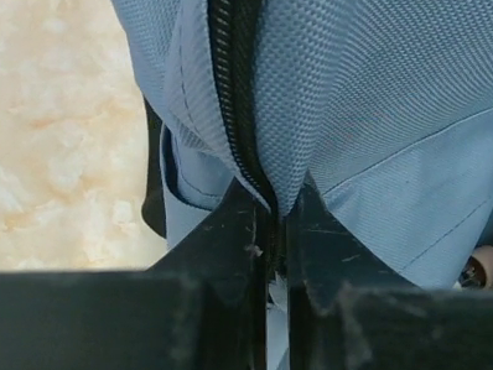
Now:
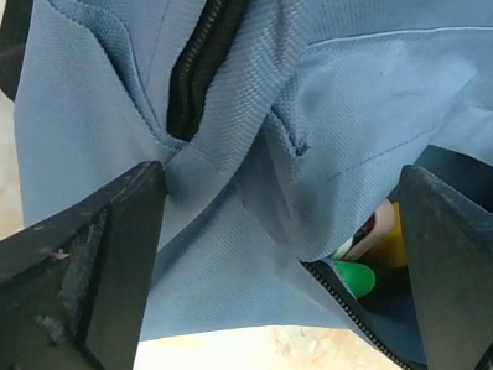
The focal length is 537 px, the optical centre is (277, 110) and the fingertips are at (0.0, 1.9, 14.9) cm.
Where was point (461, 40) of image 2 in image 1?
[483, 121]
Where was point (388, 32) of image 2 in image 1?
[401, 151]
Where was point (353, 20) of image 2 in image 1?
[365, 156]
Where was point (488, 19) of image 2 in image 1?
out of view
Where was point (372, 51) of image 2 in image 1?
[390, 170]
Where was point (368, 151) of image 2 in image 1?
[423, 244]
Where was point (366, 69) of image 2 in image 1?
[391, 185]
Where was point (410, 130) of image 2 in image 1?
[463, 209]
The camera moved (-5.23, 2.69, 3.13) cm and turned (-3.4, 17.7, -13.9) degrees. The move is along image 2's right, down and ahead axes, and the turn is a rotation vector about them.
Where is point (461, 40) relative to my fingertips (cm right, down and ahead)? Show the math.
Same point in image 1: (483, 121)
Lens distortion: small
With the camera's turn undone = (483, 121) rotated by (3.4, -17.7, 13.9) degrees = (305, 116)
Parallax in x = 305 - 461 = -156 px
Pixels from centre = 305 - 277 = 28 px
Depth = (focal length * move right - pixels from centre * move ahead) / parallax = (537 * (-5.23) - 28 * 3.13) / (-156) = (-2808.51 - 87.64) / (-156) = -2896.15 / (-156) = 18.6 cm
Right of the camera = (x - centre x) * depth / focal length = (461 - 277) * 18.6 / 537 = 6.4 cm
Down from the camera = (y - centre y) * depth / focal length = (40 - 110) * 18.6 / 537 = -2.4 cm
From the fingertips = (right, down, depth) - fingertips = (6.4, -2.4, 18.6) - (0.0, 1.9, 14.9) = (6.4, -4.3, 3.7) cm
Between the fingers? no
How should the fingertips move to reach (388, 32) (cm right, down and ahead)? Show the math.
Same point in image 1: (401, 151)
Lens distortion: small
With the camera's turn undone = (401, 151) rotated by (3.4, -17.7, 13.9) degrees = (225, 127)
Parallax in x = 225 - 388 = -163 px
Pixels from centre = 225 - 277 = -52 px
Depth = (focal length * move right - pixels from centre * move ahead) / parallax = (537 * (-5.23) - (-52) * 3.13) / (-163) = (-2808.51 - (-162.76)) / (-163) = -2645.75 / (-163) = 16.2 cm
Right of the camera = (x - centre x) * depth / focal length = (388 - 277) * 16.2 / 537 = 3.3 cm
Down from the camera = (y - centre y) * depth / focal length = (32 - 110) * 16.2 / 537 = -2.4 cm
From the fingertips = (right, down, depth) - fingertips = (3.3, -2.4, 16.2) - (0.0, 1.9, 14.9) = (3.3, -4.3, 1.3) cm
Between the fingers? no
